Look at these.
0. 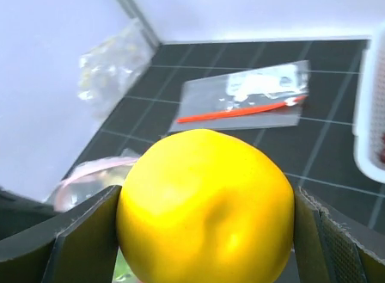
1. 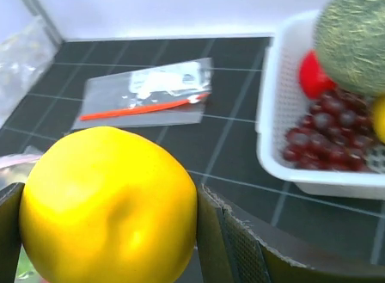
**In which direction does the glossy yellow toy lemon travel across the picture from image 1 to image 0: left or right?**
Right.

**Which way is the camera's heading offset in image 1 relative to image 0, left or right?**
Right.

